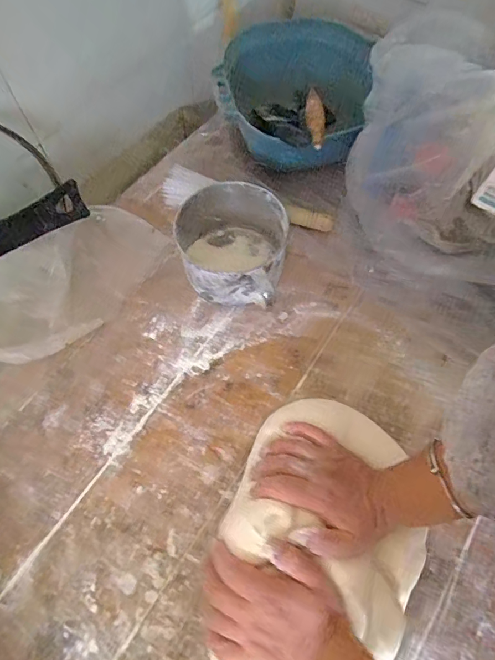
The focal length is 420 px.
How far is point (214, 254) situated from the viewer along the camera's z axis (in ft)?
2.042

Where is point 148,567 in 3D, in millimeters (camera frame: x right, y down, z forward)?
(-109, 262, 467)

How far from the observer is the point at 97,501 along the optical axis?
1.611 ft

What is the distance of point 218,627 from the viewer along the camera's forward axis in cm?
38.1

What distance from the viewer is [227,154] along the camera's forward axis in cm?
68.7

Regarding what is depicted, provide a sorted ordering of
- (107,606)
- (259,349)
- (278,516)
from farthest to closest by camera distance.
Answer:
(259,349), (107,606), (278,516)

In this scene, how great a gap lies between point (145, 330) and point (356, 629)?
41.2 centimetres

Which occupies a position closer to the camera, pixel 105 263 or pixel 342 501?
pixel 342 501

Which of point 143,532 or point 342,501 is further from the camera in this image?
point 143,532

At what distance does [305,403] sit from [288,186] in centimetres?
37.4

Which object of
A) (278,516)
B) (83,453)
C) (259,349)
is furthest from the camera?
(259,349)

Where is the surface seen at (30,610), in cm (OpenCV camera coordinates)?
(-22.9, 29.7, 44.8)

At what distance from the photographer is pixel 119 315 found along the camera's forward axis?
1.931 ft

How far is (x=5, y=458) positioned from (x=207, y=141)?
544 millimetres

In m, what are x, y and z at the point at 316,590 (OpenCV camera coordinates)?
(0.061, 0.230, 0.375)

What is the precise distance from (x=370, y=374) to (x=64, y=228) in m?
0.456

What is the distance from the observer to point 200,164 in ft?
2.240

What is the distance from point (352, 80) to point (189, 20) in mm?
385

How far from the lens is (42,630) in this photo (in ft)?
1.449

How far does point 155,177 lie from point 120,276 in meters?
0.186

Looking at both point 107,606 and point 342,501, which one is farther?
point 107,606

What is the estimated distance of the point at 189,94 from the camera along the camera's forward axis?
3.202 ft

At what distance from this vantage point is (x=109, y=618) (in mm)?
447
